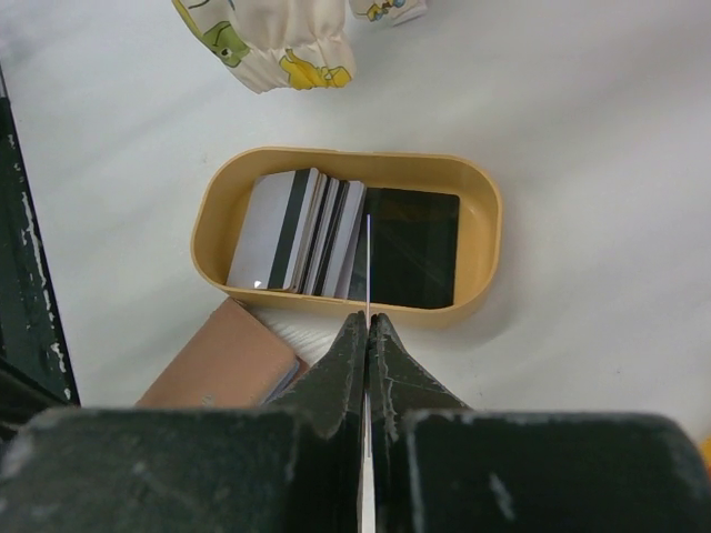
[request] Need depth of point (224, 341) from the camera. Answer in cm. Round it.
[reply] 31
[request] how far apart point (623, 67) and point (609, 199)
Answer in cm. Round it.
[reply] 11
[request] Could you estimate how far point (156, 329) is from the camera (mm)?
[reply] 338
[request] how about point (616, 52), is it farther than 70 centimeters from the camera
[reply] no
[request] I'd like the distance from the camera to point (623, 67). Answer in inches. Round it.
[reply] 13
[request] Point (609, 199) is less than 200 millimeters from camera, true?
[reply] no
